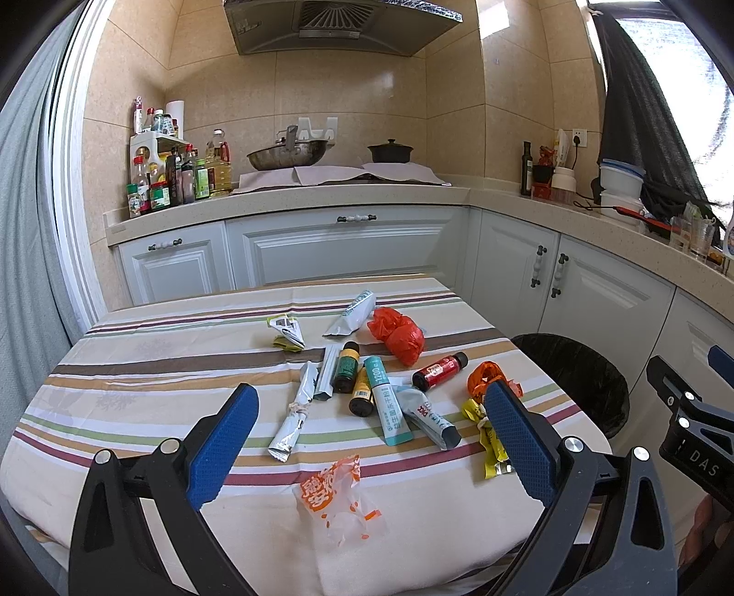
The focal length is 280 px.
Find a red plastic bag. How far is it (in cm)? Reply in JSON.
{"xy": [388, 325], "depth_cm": 34.6}
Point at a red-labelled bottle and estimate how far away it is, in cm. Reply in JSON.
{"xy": [447, 367], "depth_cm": 28.8}
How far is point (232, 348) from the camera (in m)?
0.349
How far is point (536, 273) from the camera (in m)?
0.653
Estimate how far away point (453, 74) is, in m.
0.908
